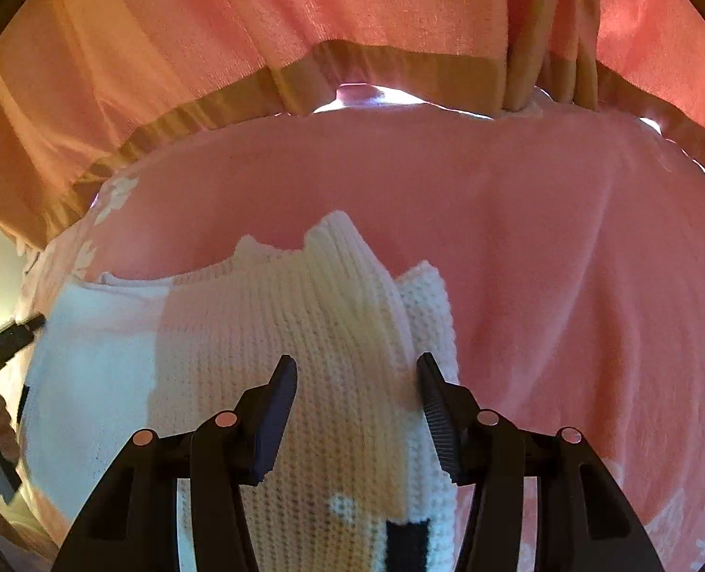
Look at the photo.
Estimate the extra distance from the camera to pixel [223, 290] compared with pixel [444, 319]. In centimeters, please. 5.6 cm
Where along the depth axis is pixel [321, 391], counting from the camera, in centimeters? 13.1 cm
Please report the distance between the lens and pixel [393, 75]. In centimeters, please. 27.7 cm
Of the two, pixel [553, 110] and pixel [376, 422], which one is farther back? pixel [553, 110]
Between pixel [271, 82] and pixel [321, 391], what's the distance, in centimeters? 36.8 cm
